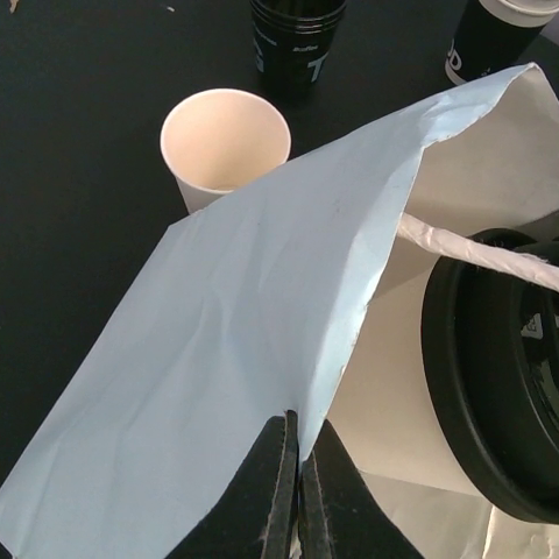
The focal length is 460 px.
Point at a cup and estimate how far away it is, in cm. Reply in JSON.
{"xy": [223, 136], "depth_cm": 34.9}
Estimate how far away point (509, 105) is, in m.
0.131
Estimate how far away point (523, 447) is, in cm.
11.1
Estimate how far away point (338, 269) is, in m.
0.100
